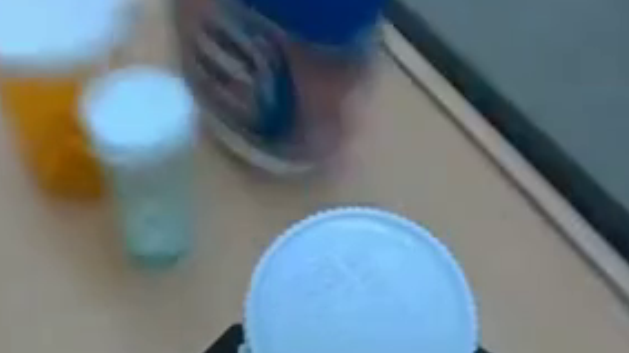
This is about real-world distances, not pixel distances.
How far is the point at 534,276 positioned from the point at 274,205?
8.4cm

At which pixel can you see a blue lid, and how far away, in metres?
[270,1], 0.185 metres

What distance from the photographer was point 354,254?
0.266 feet

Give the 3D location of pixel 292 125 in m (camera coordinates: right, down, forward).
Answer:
(-0.007, -0.015, 0.215)

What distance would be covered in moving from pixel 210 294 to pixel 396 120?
0.308 ft

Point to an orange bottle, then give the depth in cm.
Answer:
(52, 101), 18.8 cm

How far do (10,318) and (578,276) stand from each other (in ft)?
0.569

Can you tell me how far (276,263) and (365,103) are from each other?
18.7 cm

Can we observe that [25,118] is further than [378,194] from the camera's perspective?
No

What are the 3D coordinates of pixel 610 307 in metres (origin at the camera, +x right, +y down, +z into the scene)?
(0.090, 0.040, 0.224)

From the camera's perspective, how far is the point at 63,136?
0.203 m

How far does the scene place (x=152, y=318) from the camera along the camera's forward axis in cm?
20.6

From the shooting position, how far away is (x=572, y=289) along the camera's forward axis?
0.226 metres

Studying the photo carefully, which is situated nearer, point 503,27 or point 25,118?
point 25,118

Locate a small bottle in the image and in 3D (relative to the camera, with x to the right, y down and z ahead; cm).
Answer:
(361,323), at (0.5, 1.6, 7.7)

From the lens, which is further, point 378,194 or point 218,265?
point 378,194

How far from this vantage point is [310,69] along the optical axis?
0.648ft

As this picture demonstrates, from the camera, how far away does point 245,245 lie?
224 millimetres

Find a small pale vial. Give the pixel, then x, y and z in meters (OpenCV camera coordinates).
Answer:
(141, 163), at (-0.043, -0.003, 0.175)

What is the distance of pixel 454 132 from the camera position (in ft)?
0.845

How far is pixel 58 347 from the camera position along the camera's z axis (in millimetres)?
198
